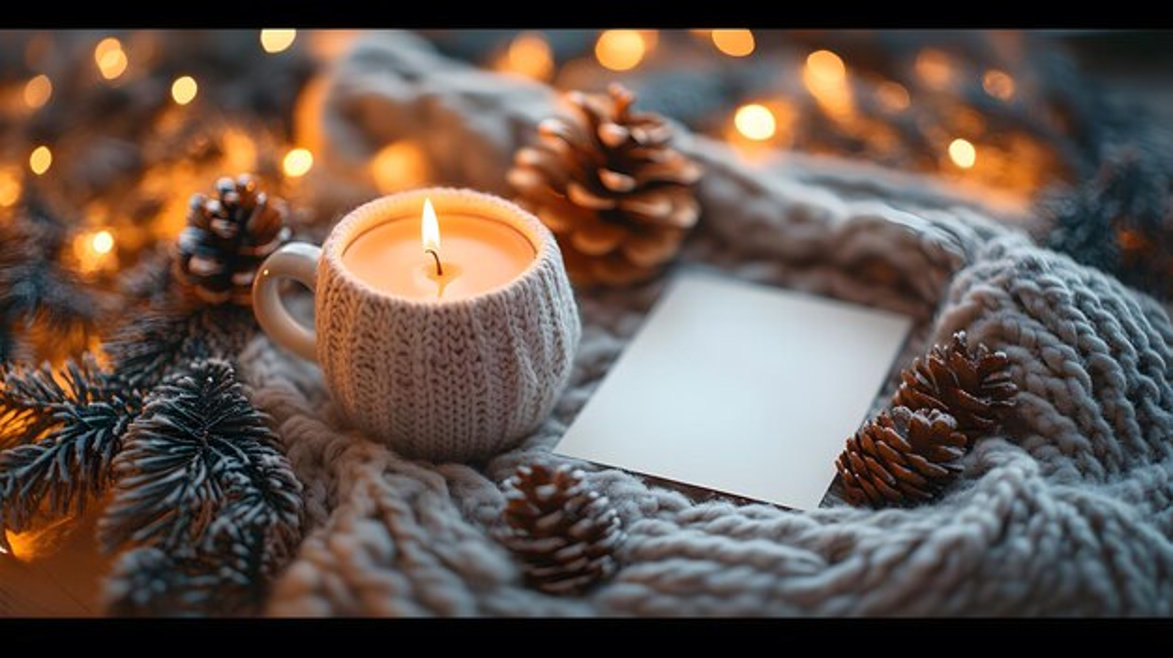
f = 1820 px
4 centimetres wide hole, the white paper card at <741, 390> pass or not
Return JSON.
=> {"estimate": false}
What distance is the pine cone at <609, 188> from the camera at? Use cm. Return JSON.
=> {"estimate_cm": 78.2}
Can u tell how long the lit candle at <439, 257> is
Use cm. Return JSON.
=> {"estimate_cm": 7.4}
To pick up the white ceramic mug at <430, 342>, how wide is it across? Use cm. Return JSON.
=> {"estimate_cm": 11.9}
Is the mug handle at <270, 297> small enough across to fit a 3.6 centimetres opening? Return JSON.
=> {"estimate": true}
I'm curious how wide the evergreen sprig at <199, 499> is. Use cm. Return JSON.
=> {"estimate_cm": 6.7}
